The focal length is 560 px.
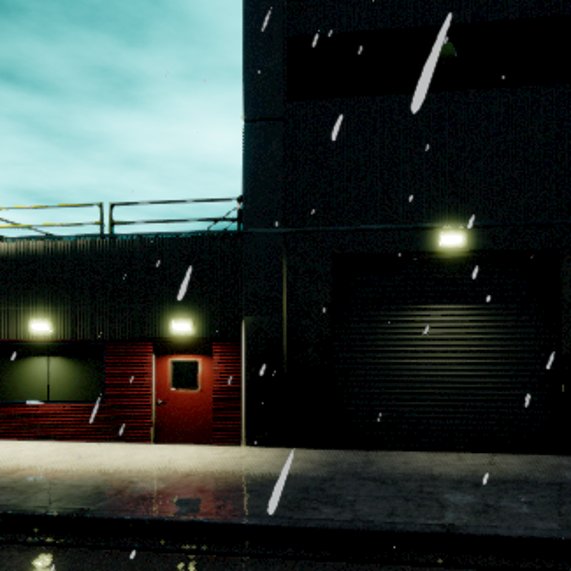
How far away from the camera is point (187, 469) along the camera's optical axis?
33.8 feet

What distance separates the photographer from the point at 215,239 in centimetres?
1341

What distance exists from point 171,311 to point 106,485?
4990 millimetres

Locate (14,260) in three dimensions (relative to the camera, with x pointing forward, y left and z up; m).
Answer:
(14.39, 6.61, 0.51)

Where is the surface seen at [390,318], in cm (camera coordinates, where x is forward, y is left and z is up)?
(1273, -245, -82)

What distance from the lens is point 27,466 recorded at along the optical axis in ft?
35.5

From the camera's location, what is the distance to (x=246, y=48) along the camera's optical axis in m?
13.5

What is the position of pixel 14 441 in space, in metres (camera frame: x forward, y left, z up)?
(13.58, 6.44, -3.82)

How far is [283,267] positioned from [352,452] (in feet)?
14.3

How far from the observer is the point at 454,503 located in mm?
7869

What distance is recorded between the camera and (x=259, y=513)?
7550 mm

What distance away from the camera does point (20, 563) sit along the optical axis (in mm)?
6651

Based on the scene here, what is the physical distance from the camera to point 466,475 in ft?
31.4

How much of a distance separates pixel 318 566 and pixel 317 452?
5512mm

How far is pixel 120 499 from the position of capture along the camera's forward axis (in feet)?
27.5

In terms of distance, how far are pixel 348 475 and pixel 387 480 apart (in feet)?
2.47

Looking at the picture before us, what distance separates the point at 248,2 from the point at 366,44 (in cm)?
288
